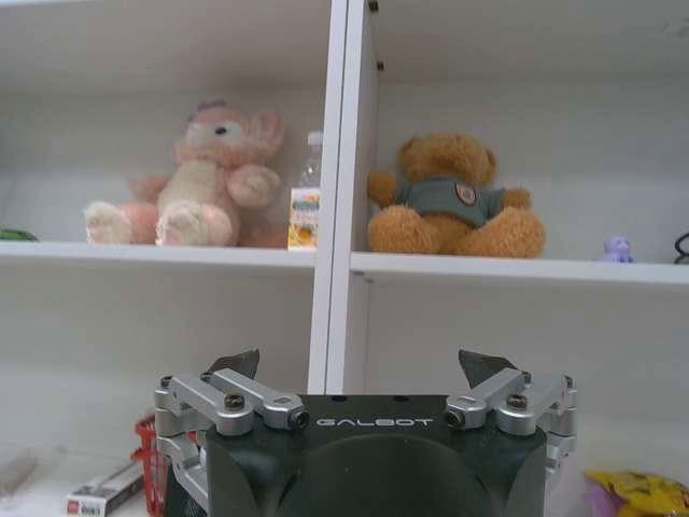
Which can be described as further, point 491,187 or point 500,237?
point 491,187

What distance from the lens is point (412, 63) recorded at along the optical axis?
64.8 centimetres

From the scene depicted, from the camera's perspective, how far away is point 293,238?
1.641 ft

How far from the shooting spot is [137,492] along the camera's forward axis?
1.961 ft

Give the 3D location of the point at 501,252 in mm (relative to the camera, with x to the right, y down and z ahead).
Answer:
(180, -10, 468)

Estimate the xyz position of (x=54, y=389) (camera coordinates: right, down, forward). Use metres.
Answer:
(-0.517, 0.232, 0.755)

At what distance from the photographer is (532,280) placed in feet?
1.505

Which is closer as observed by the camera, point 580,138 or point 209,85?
point 580,138

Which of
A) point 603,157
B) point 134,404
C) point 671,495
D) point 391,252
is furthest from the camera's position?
point 134,404

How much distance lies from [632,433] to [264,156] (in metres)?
0.679

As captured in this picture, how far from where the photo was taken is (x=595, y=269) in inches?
16.27

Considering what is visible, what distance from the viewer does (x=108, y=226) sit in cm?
54.4

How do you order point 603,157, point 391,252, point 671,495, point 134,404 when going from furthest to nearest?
point 134,404
point 603,157
point 671,495
point 391,252

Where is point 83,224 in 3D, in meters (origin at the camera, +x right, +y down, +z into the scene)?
(-0.481, -0.069, 0.784)

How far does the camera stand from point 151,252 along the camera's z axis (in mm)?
492

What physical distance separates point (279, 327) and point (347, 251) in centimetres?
29.4

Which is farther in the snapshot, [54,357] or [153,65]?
[54,357]

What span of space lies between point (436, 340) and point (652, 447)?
0.333 meters

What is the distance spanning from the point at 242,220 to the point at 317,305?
302 millimetres

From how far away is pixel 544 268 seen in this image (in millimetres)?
420

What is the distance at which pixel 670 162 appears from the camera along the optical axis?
0.631 meters

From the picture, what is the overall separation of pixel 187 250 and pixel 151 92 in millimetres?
466

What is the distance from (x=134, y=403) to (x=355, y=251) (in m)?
0.516
